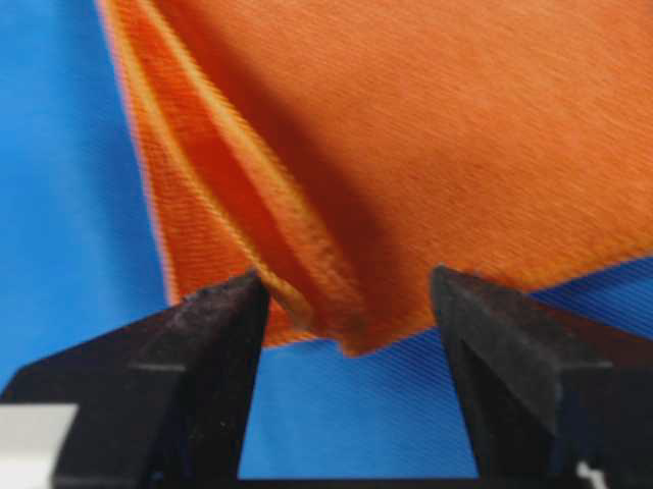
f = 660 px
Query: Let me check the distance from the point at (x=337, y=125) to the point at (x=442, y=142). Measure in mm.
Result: 30 millimeters.
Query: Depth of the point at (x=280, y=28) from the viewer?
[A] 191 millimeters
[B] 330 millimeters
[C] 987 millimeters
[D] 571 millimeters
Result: [A]
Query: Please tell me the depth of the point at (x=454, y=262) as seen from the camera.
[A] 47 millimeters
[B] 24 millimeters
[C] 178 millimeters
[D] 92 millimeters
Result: [C]
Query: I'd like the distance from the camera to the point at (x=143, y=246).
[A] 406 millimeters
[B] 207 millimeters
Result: [B]
